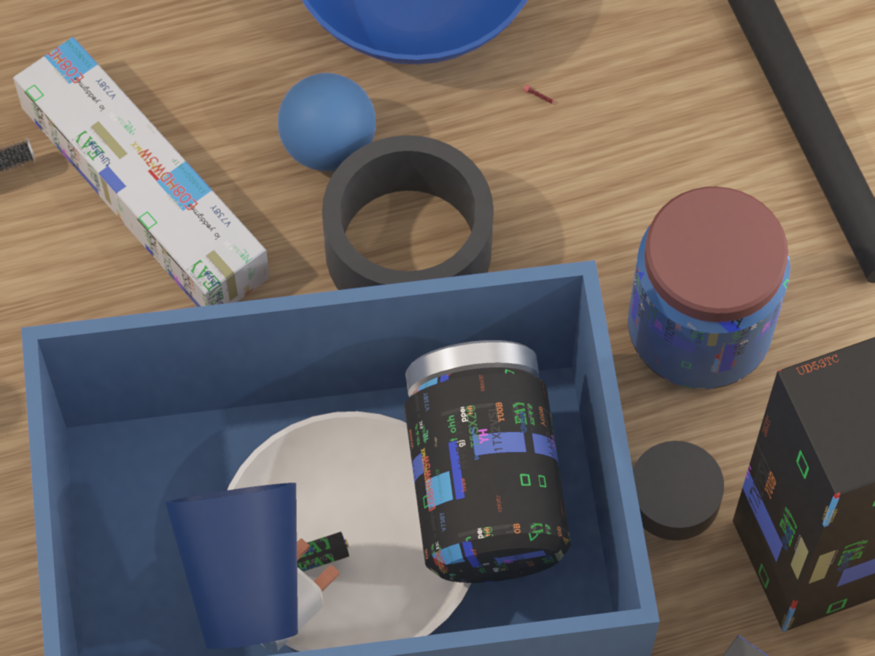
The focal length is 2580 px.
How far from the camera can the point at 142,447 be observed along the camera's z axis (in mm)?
1429

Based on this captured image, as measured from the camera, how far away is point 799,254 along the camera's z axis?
1.484m

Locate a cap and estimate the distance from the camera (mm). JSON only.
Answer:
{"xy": [677, 490], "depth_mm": 1400}

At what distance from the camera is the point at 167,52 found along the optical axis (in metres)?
1.540

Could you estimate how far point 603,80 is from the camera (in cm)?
153.3

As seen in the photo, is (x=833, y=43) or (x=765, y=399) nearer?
(x=765, y=399)

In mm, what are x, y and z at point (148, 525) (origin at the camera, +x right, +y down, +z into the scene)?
(-158, 108, 1409)

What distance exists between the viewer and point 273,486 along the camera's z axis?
4.343 feet

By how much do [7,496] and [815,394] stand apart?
463 mm

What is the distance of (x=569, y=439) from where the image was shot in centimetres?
143.1

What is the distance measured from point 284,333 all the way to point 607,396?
17.7cm

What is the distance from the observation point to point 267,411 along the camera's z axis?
4.718ft

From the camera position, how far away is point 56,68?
1492 mm

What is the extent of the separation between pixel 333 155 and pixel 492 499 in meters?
0.264

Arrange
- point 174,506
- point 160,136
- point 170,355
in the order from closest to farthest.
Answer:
point 174,506
point 170,355
point 160,136

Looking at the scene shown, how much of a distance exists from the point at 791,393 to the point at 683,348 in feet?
0.583

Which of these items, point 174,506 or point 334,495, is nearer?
point 174,506

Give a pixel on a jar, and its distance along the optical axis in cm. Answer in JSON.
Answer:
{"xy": [708, 287], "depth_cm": 136.3}

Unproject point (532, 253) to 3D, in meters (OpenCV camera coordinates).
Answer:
(0.055, -0.043, 1.484)
